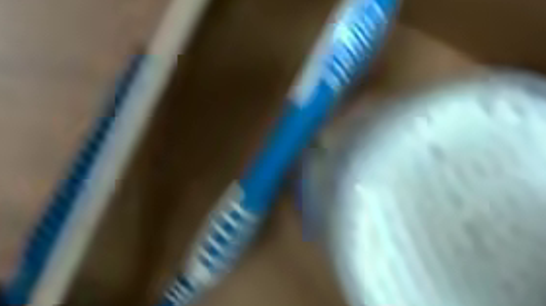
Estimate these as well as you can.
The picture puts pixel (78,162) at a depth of 8.9 inches.
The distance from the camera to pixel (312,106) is 7.3 inches.
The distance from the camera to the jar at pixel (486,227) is 6.0 inches.
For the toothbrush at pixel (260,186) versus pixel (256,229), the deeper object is pixel (256,229).
